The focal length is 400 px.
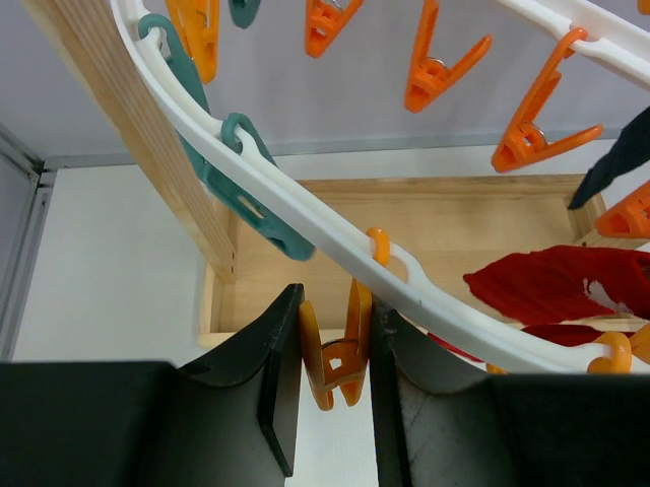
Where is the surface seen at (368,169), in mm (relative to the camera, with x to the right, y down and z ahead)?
(62, -122, 655)

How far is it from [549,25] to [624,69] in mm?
31

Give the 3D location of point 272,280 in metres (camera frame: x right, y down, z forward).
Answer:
(-0.082, 0.052, 0.568)

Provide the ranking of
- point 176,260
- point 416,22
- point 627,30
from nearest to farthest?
1. point 627,30
2. point 416,22
3. point 176,260

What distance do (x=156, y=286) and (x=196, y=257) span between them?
0.225 feet

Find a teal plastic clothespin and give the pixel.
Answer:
(274, 228)

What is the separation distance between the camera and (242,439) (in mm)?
58

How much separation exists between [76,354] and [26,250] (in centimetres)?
20.0

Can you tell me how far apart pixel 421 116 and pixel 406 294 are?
59.6 centimetres

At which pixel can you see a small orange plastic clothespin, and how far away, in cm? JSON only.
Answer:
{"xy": [335, 360], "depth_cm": 13.2}

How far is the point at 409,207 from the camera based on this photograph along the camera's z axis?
616 millimetres

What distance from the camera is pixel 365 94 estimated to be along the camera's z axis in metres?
0.59

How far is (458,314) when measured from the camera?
10.5 cm

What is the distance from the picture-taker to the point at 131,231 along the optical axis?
0.60 m

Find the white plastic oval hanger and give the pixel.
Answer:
(457,317)

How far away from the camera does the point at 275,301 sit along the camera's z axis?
0.13 metres

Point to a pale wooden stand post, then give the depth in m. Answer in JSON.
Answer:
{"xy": [142, 132], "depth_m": 0.275}

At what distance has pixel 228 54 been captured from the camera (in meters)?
0.51

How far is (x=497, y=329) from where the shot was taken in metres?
0.10

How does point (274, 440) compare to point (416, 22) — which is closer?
point (274, 440)
